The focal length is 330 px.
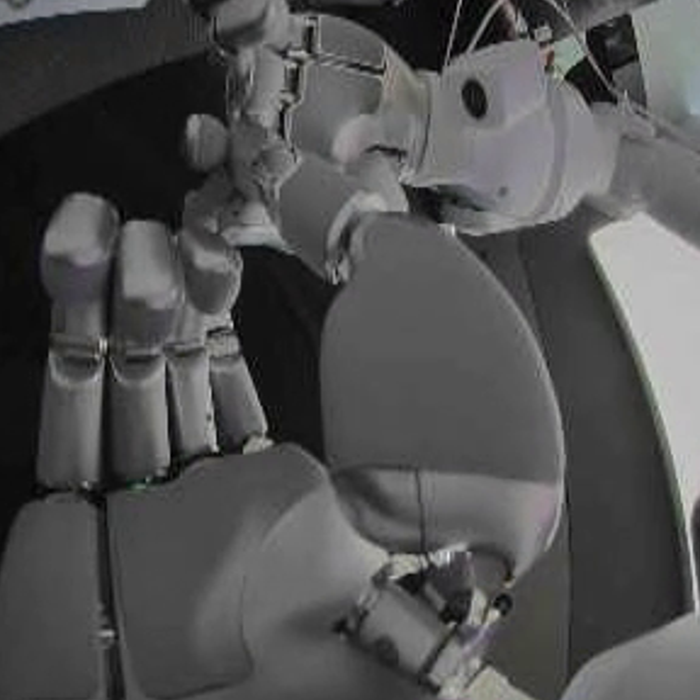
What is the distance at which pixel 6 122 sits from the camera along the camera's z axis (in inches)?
5.79

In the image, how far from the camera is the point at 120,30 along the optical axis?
0.190 metres

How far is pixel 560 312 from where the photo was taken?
1836 mm

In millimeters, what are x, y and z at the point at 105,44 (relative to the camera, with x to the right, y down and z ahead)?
(-228, -230, 191)

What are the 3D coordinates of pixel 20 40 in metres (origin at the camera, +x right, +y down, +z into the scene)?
(-0.217, -0.159, 0.097)

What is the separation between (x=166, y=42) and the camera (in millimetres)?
288

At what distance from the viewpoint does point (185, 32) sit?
12.00 inches

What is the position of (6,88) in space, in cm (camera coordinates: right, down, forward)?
(-26.0, -15.0, 11.8)

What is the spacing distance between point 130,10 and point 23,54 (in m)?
0.112

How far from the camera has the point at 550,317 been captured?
185.3 cm

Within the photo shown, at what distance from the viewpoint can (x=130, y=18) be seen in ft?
0.609

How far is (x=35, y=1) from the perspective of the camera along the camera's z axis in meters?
0.081

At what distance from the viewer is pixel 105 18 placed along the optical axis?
158 millimetres
